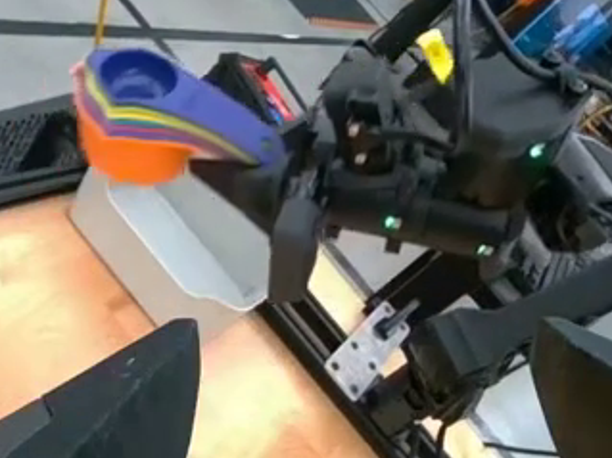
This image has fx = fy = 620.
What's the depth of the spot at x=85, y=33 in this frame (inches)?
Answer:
94 inches
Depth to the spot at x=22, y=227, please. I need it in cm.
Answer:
52 centimetres
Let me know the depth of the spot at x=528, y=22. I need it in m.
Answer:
0.82 metres
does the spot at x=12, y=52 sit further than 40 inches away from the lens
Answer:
yes
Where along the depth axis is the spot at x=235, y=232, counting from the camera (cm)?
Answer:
63 centimetres
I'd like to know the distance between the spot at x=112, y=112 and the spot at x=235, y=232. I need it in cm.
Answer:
27 centimetres
